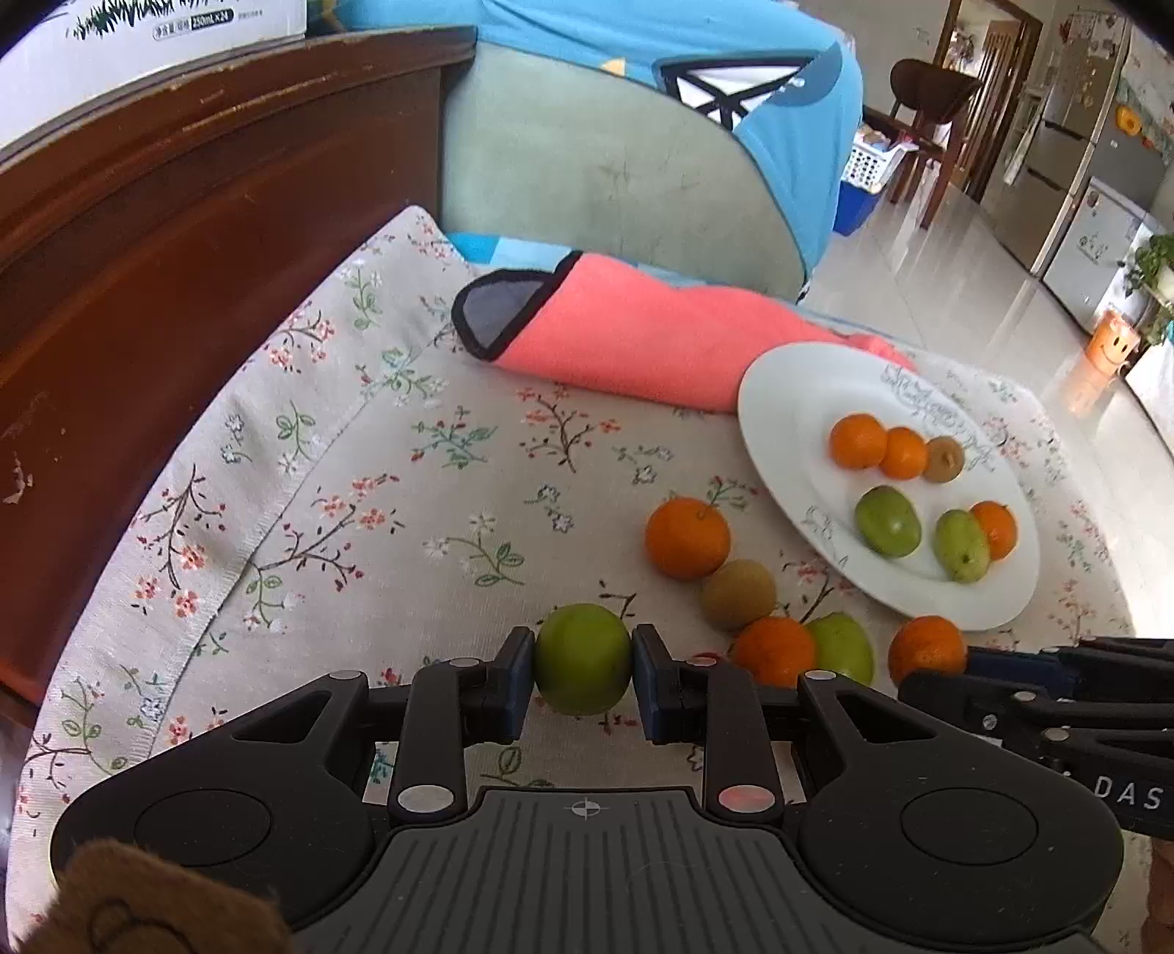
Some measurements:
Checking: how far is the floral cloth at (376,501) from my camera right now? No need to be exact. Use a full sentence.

From the viewpoint of this photo, the floral cloth at (376,501) is 222 millimeters away.

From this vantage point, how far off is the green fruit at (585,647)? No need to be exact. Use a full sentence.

The green fruit at (585,647) lies at roughly 138 millimeters from the camera.

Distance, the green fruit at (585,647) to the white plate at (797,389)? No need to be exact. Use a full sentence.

A straight line from the green fruit at (585,647) to the white plate at (797,389) would be 225 millimeters long.

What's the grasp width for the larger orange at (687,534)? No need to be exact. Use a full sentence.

The real-world width of the larger orange at (687,534) is close to 33 millimeters.

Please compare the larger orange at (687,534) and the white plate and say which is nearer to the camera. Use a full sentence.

The nearer to the camera, of the larger orange at (687,534) and the white plate, is the larger orange.

